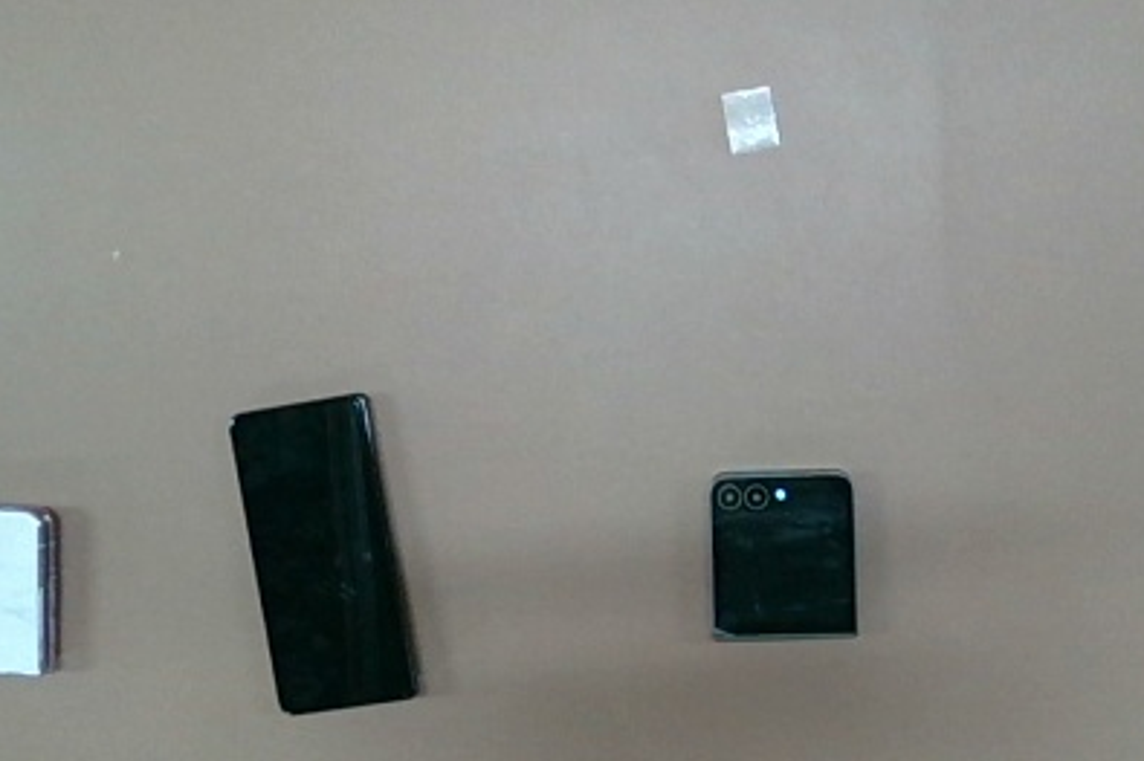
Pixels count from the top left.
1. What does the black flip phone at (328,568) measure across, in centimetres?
Maybe 7.2 centimetres.
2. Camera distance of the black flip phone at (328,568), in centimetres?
I'd say 56.6 centimetres.
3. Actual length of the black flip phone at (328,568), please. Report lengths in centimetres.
15.6 centimetres, roughly.
